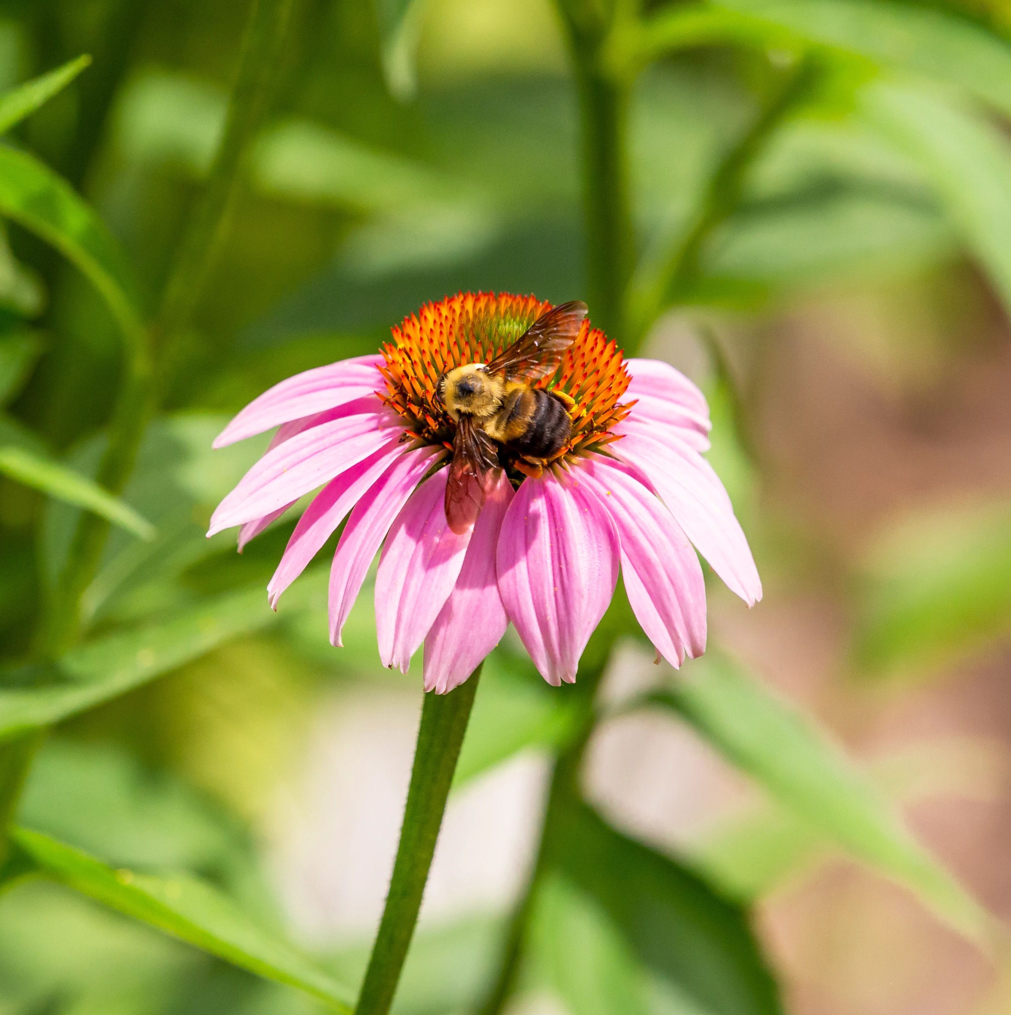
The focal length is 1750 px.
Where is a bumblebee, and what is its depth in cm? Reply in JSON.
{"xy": [508, 409], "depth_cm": 19.0}
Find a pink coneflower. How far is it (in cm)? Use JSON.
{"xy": [525, 504], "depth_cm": 18.3}
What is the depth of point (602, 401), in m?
0.200
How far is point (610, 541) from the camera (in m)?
0.181
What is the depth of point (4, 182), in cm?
20.5
